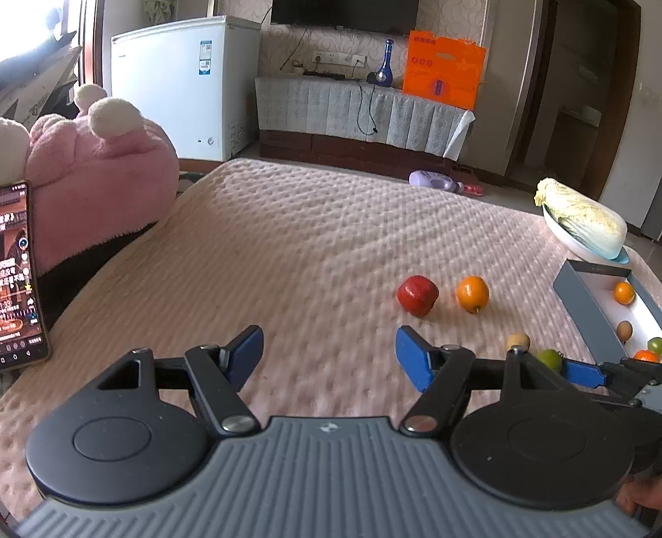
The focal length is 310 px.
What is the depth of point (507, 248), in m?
0.38
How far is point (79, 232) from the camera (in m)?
0.21
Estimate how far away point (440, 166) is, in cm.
166.9
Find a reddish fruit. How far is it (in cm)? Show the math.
Pixel: (417, 294)
Opposite edges: (407, 311), (427, 278)
Size in pixels = √((427 - 407)² + (311 - 278)²) = 39 px
Physical size ≈ 3.3 cm
Distance from the camera = focal length · physical size / size in pixels = 310 · 3.3 / 39 = 26.2 cm
